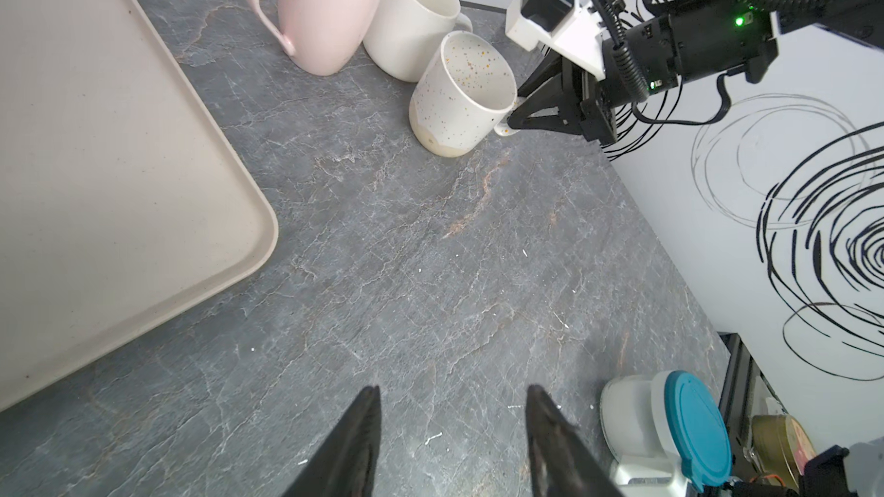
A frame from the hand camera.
Operator question: is the beige tray near (134, 219) to the gripper's left in this view? -> yes
What's the fingertip-to-target distance if the target is the white mug near (455, 99)? -> Looks like 26.1 cm.
how far forward must the claw go to be level with the beige tray near (134, 219) -> It's 12.1 cm.
